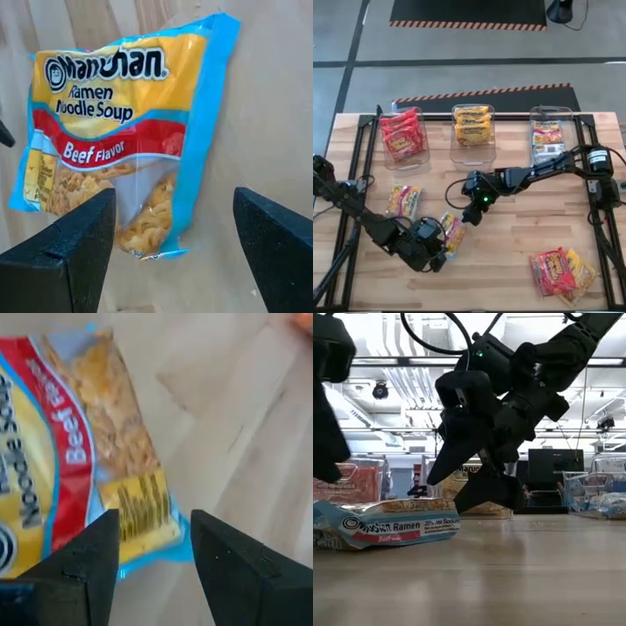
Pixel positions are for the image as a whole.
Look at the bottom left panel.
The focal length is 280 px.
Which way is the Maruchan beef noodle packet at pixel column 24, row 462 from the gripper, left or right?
left

